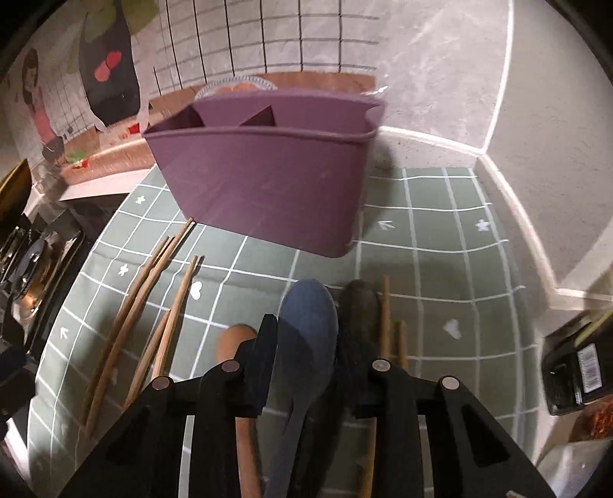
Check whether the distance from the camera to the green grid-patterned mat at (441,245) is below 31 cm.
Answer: yes
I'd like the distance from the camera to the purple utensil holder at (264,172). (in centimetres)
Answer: About 14 cm from the camera.
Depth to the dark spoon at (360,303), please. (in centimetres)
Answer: 16 cm from the camera.
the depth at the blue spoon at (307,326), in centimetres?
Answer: About 10 cm from the camera.
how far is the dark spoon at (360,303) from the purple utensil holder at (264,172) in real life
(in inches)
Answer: Close to 4 in.
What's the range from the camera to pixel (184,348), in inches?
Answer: Its depth is about 6 in.
